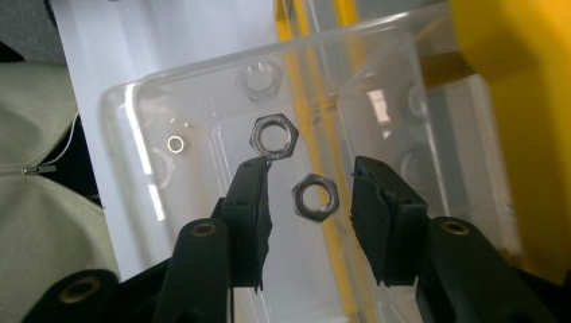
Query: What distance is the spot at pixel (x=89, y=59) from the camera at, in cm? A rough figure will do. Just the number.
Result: 35
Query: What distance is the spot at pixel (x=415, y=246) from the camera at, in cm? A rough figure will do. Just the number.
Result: 8
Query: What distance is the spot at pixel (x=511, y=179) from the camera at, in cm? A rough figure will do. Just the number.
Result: 7
